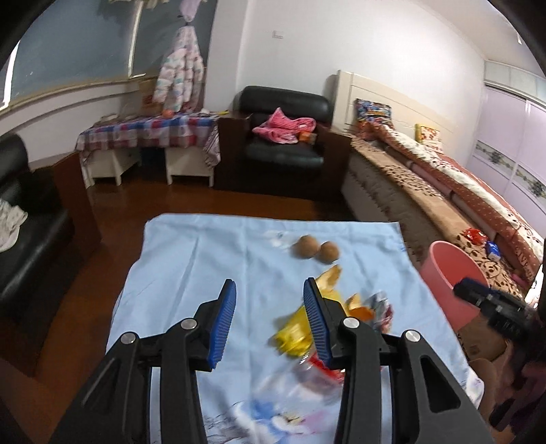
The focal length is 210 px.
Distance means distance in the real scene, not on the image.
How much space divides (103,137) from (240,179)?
1.225 m

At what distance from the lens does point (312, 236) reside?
39.7 centimetres

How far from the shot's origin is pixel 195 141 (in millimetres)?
1299

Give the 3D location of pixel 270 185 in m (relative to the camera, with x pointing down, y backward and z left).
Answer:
(-0.332, -1.483, 0.008)

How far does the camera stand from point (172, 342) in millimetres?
61

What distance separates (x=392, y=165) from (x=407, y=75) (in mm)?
1492

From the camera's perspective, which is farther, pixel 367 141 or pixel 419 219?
pixel 367 141

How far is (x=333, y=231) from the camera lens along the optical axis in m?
0.415

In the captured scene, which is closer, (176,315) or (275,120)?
(176,315)

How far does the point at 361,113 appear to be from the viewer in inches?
62.37

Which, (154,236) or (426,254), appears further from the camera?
(426,254)

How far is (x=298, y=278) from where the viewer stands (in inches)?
12.71

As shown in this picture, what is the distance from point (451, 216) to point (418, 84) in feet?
6.387

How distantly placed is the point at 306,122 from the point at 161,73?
1233 millimetres

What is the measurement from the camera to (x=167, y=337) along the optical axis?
0.063 meters

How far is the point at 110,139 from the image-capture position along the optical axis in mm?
1178

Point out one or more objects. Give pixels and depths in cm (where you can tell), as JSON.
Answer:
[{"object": "bed", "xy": [443, 184], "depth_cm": 78.9}, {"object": "black armchair", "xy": [283, 156], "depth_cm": 135.2}, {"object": "black sofa", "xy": [30, 239]}, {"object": "shells", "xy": [315, 249], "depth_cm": 35.3}, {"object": "checked cloth", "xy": [147, 131], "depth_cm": 119.3}, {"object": "yellow net", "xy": [295, 333]}]

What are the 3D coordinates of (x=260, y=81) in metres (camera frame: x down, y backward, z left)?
(-1.405, -1.596, 0.100)
